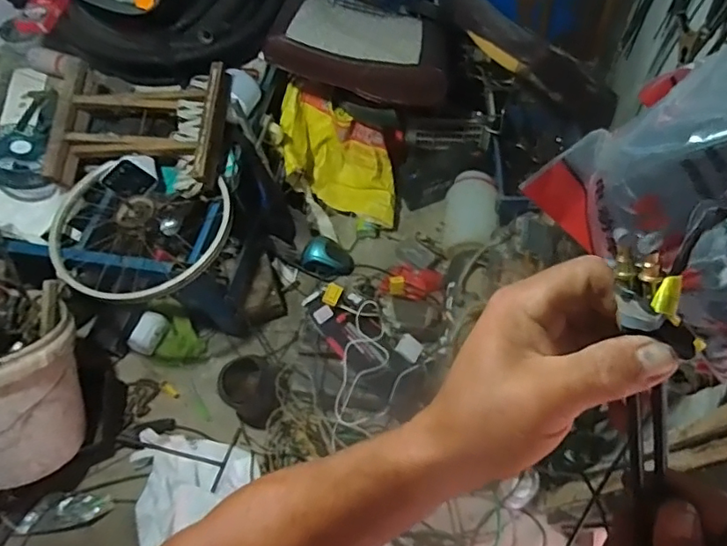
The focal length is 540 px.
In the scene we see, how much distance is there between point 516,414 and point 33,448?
4.742 feet

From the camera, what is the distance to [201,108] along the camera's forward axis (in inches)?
56.24

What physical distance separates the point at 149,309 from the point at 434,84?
1.061 metres

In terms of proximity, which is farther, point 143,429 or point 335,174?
point 335,174

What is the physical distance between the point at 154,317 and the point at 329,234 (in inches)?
22.89

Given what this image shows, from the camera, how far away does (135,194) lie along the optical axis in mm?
1395

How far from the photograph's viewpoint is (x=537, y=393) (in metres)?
0.223

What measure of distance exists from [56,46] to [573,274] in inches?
71.35

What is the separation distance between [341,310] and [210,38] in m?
0.844

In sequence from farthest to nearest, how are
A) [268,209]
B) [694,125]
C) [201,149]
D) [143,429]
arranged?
[268,209]
[143,429]
[201,149]
[694,125]

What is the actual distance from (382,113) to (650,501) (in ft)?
4.763

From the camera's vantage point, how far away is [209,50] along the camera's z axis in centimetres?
158.2

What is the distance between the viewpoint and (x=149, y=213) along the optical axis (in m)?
1.374

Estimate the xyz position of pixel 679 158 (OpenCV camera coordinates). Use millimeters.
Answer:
(206, -75, 325)

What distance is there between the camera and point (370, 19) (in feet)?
5.482

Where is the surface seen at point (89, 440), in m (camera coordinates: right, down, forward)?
(-0.705, 0.436, 1.529)

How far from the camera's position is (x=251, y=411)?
1512 millimetres

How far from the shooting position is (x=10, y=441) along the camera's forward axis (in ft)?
4.343

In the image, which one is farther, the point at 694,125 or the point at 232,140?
the point at 232,140

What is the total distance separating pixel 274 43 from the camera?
4.723 ft

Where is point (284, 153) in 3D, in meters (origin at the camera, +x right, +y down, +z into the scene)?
(-0.233, -0.366, 1.682)

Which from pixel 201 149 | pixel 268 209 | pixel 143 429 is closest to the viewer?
pixel 201 149
